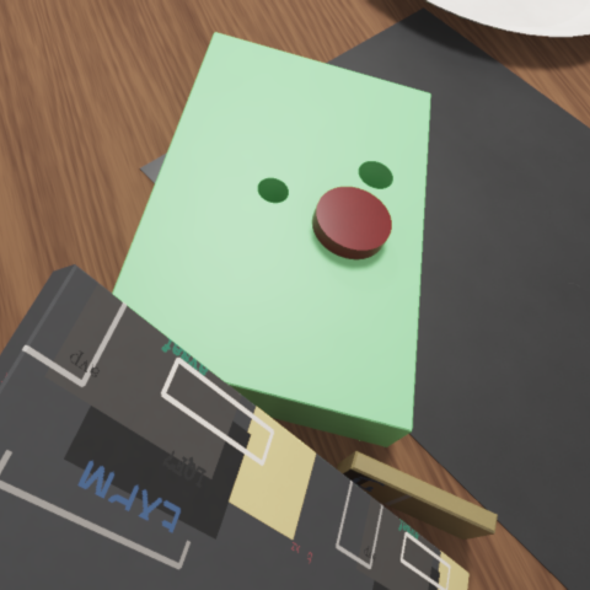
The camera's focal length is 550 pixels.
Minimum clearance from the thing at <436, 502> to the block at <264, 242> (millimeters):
12 mm
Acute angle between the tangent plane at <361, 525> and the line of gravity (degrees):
49°
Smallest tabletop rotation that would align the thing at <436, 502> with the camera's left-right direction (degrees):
20°
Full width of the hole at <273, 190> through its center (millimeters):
15 mm
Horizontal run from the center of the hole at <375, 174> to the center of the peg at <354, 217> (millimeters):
36 mm
